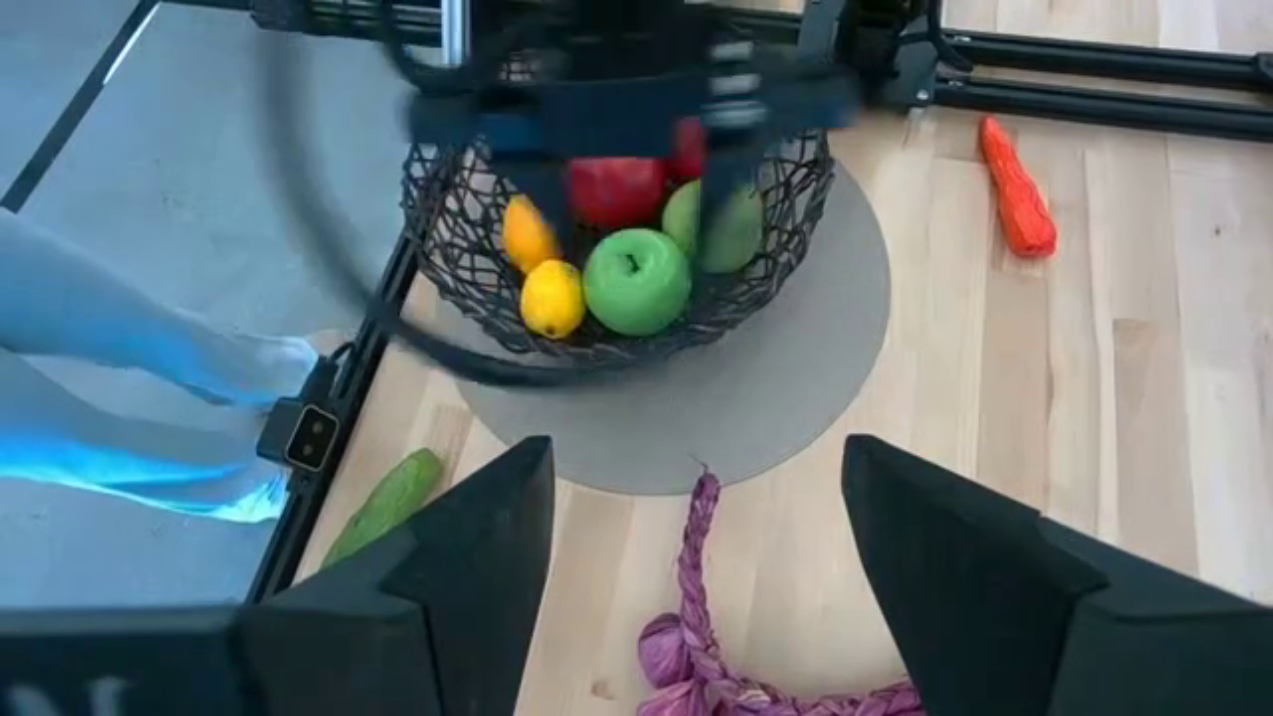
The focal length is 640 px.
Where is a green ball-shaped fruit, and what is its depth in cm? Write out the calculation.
Location: (639, 265)
Opposite edges: (583, 282), (691, 282)
Apparent size = 691 - 583 = 108 px
True size: about 7.9 cm
Depth = focal length * true size / apparent size = 640 * 7.9 / 108 = 46.8 cm
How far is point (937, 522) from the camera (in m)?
0.076
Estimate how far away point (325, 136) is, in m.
1.710
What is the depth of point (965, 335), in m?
0.497
